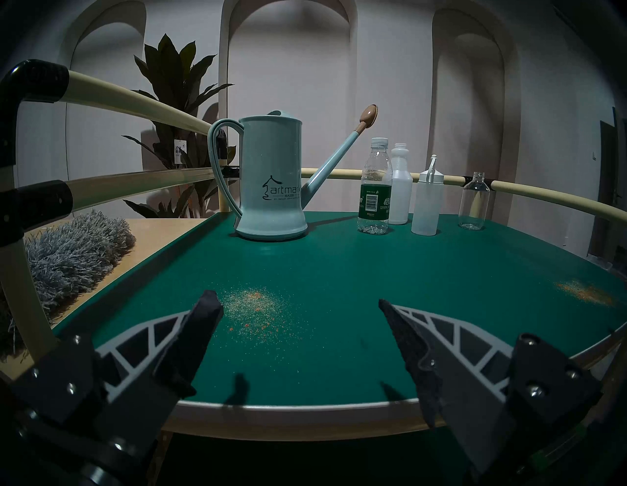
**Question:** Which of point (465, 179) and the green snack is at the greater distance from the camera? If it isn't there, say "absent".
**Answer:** absent

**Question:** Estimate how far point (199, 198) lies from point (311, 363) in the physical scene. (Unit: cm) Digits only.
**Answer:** 140.0

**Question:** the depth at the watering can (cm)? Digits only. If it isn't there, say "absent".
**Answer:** 39.3

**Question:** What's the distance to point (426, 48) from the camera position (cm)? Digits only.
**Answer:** 126.8

